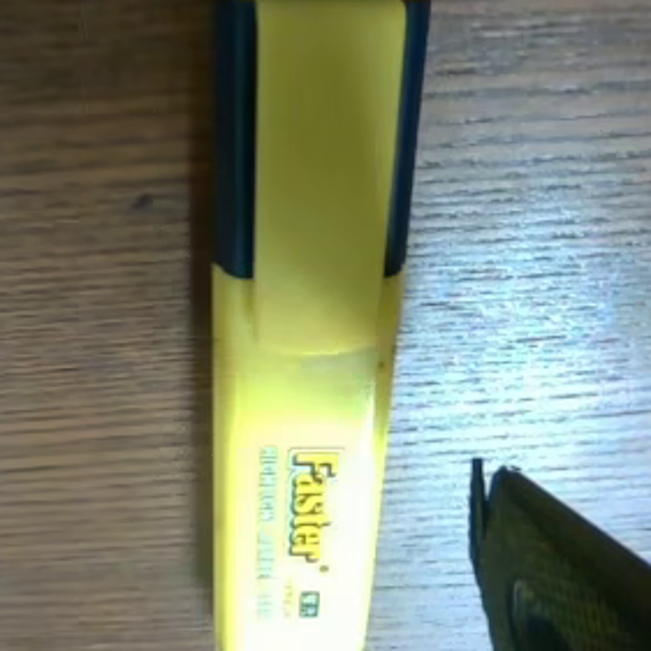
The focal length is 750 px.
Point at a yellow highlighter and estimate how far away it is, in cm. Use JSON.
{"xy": [323, 47], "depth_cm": 8.0}
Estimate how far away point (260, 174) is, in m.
0.086
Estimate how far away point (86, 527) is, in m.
0.129
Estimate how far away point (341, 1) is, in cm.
8.0
